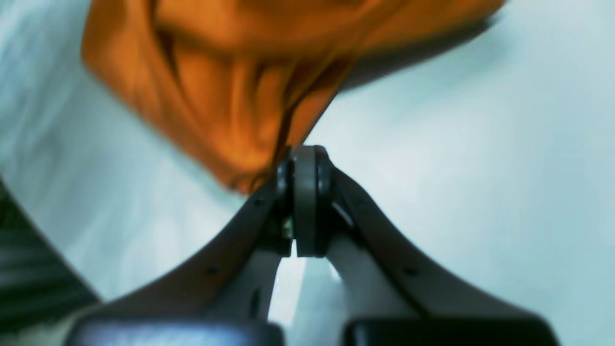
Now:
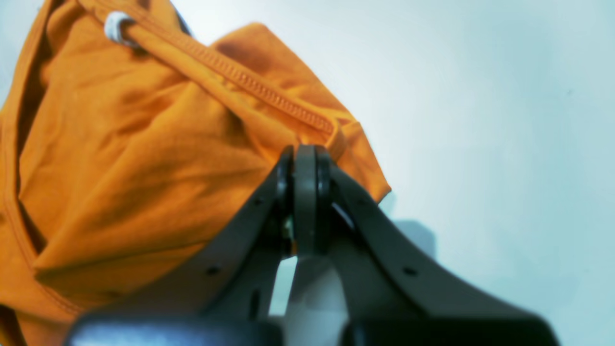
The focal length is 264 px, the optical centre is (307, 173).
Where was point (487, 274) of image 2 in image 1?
[595, 99]
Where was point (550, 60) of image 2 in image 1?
out of view
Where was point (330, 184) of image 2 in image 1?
on the gripper
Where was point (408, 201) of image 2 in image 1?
[532, 31]
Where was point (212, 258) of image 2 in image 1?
on the gripper
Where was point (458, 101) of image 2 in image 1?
out of view
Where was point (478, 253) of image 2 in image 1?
[590, 81]
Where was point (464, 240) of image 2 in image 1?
[579, 69]
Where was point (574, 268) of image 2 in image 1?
out of view
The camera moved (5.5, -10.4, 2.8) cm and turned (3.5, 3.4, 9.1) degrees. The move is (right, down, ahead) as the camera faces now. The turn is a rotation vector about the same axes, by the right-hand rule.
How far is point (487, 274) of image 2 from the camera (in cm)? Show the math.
Match in image 1: (595, 99)
Lens distortion: too large to triangulate
Depth ≈ 12.6 cm
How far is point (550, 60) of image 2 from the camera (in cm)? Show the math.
Match in image 1: out of view, so can't triangulate
Depth ≈ 13.5 cm
